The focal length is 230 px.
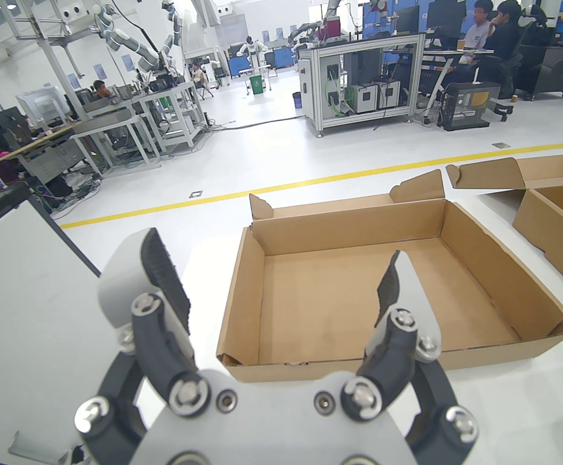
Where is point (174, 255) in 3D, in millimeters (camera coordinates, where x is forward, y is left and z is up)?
(1646, 787, -167)

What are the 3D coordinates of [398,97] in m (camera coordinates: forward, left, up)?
(2.779, -1.409, 1.621)

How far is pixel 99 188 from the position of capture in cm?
294.3

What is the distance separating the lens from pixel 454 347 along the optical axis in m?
0.241

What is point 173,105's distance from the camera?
308.2 centimetres

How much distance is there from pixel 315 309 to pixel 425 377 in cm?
24.0

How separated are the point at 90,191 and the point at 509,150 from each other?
15.565 ft

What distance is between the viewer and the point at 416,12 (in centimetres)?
262.3

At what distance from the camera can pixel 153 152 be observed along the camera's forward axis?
349.4cm

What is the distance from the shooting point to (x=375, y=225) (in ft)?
1.219

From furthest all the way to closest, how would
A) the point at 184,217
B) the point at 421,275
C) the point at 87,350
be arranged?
the point at 184,217 > the point at 87,350 > the point at 421,275

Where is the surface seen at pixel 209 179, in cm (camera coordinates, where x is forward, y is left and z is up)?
(254.0, 80.1, 59.0)

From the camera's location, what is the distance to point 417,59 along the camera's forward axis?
252.9cm

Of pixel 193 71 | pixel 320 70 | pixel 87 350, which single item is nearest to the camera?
pixel 87 350

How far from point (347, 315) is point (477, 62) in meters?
3.413

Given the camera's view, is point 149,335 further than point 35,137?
No

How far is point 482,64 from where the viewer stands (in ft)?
7.524

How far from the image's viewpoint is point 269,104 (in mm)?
4403

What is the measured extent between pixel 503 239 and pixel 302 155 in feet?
7.825

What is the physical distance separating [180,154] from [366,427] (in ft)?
12.593

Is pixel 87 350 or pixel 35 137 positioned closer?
pixel 87 350

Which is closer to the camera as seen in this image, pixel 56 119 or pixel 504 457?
pixel 504 457

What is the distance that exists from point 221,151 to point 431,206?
3.166 metres
